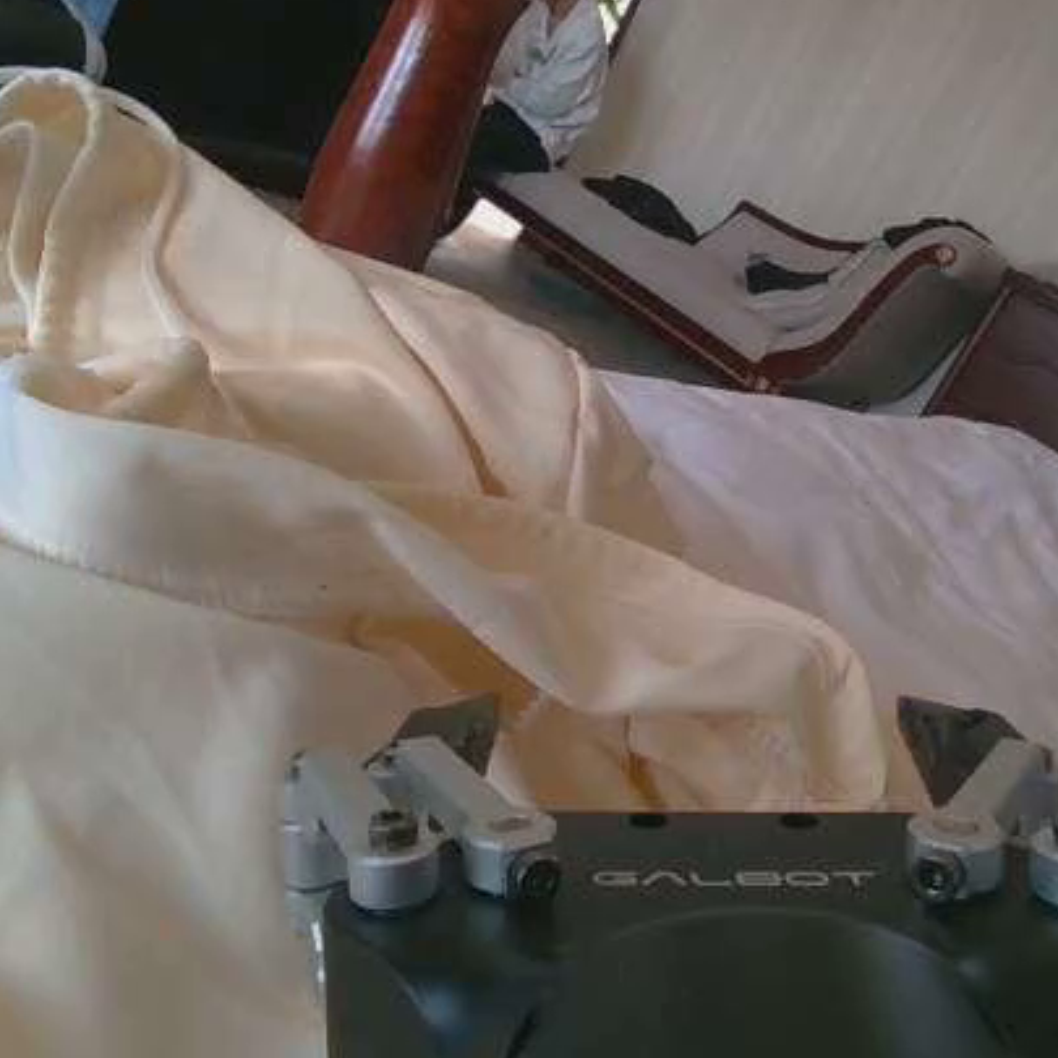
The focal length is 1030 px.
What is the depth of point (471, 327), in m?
0.349
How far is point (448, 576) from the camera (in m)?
0.238
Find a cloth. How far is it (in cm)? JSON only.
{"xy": [552, 69], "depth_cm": 358.8}
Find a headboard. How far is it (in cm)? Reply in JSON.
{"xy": [390, 160], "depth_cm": 70.8}
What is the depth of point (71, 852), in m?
0.183
